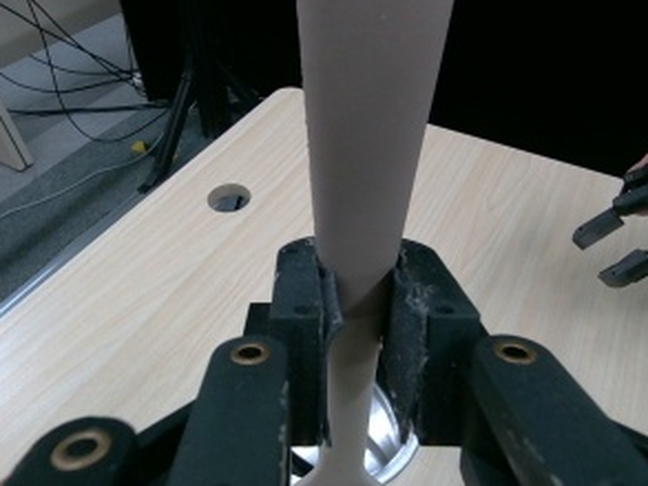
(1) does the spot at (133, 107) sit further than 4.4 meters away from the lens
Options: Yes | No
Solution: No
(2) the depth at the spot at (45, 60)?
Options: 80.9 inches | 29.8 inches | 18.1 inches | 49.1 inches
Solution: 80.9 inches
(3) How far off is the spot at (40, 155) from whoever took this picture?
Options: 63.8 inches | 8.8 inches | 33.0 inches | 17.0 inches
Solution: 63.8 inches
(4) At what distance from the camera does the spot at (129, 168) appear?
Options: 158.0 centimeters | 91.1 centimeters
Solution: 158.0 centimeters
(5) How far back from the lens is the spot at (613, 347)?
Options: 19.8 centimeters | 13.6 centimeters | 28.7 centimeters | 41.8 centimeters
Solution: 41.8 centimeters
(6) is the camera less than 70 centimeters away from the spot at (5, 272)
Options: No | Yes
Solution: No
